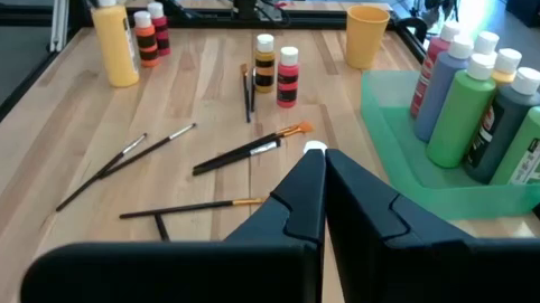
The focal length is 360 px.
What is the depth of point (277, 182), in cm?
46.4
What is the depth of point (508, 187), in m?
0.399
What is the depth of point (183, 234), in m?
0.391
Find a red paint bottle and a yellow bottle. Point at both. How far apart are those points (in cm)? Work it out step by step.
Red paint bottle: pixel (287, 95), depth ≈ 58.5 cm
Yellow bottle: pixel (112, 28), depth ≈ 55.8 cm
Difference in the image plane ≈ 28.9 cm
Depth difference = 58.5 − 55.8 = 2.7 cm
Total distance = √(difference in the image plane² + depth difference²) = √(28.9² + 2.7²) = 29.0 cm
